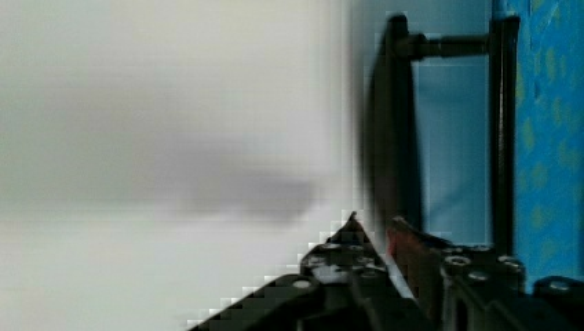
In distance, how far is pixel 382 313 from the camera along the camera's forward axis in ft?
0.286

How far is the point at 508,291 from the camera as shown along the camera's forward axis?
0.346ft

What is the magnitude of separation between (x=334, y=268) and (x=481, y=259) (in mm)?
44

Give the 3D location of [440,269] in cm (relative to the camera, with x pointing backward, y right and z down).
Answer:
(-13.3, 4.3, 3.3)

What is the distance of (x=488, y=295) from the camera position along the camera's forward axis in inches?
4.25

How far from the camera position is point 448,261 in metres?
0.129

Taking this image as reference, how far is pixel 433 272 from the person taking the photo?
13.8cm

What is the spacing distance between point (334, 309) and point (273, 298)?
0.050 feet

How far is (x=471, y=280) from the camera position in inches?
4.62

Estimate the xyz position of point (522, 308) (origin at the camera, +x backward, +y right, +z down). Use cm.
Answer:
(-9.3, 4.7, 3.1)

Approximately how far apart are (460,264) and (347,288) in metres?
0.040

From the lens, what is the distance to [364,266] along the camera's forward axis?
12.0cm

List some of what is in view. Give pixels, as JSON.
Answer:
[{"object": "handle", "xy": [395, 124]}]

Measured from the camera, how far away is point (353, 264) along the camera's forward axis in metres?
0.121
